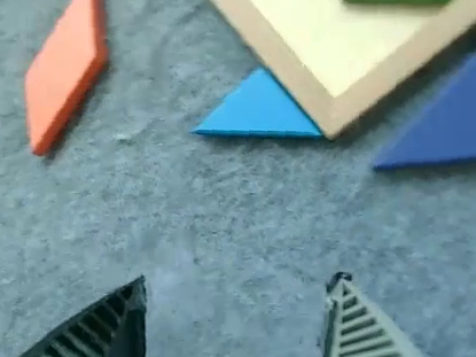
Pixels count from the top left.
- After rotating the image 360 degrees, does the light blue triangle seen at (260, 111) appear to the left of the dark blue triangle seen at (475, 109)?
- Yes
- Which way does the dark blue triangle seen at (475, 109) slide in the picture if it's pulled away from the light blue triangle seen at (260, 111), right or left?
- Right
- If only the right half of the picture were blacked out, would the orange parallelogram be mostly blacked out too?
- No
